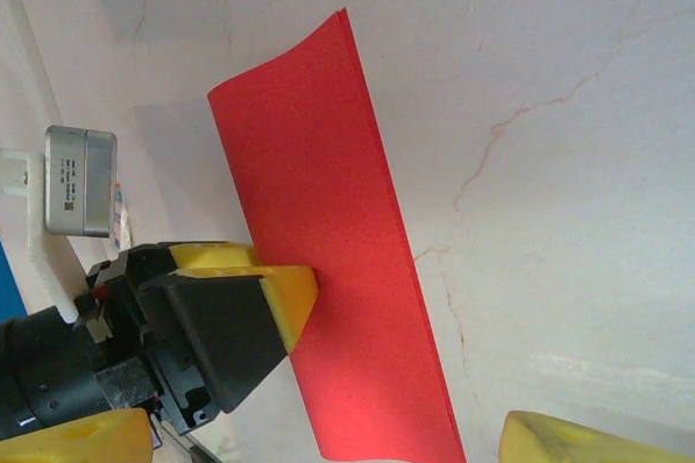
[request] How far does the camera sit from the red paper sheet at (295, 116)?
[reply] Estimated at 21.1 centimetres.
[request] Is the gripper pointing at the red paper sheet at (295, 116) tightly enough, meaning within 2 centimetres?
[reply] nope
